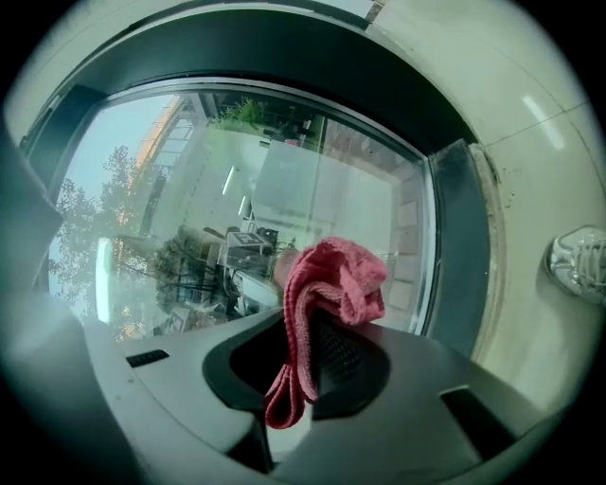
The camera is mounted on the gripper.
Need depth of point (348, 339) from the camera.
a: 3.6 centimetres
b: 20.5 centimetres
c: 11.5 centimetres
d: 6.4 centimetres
d: 6.4 centimetres
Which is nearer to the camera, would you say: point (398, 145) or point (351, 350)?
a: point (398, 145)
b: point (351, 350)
b: point (351, 350)
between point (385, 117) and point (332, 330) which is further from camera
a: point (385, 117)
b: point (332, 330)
a: point (385, 117)
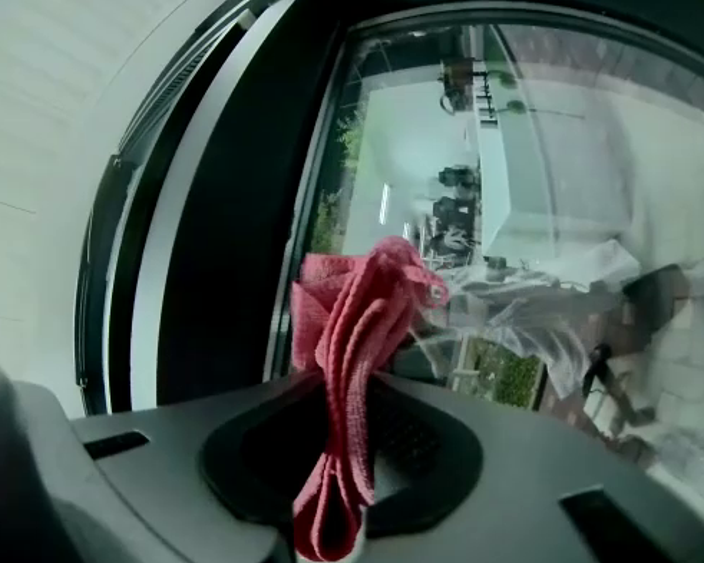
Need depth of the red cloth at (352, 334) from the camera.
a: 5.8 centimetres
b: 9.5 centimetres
b: 9.5 centimetres
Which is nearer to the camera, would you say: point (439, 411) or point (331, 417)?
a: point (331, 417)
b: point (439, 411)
b: point (439, 411)
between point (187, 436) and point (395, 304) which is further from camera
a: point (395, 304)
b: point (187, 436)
a: point (395, 304)
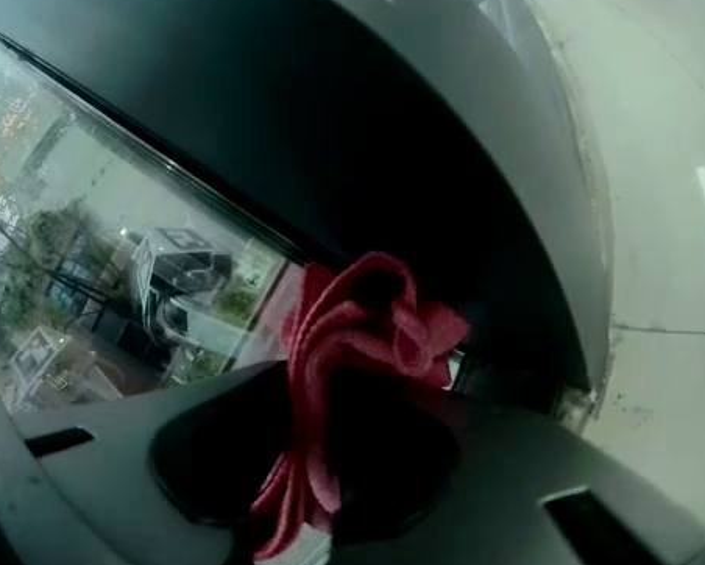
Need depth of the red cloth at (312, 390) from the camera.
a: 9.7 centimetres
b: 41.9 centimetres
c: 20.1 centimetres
a: 9.7 centimetres
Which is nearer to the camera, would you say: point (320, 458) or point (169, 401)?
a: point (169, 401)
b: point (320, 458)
a: point (169, 401)
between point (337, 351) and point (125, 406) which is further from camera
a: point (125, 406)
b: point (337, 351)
b: point (337, 351)
